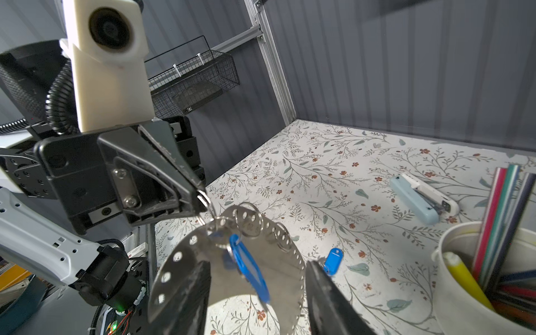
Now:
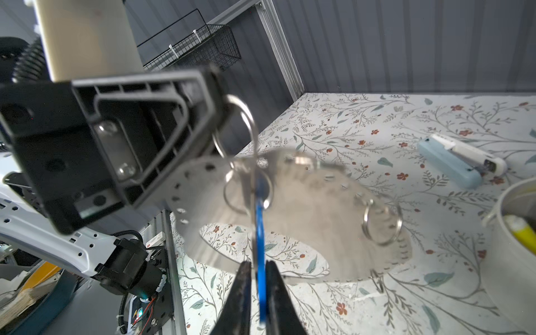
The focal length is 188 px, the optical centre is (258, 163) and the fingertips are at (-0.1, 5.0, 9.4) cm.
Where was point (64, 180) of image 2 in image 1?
[84, 202]
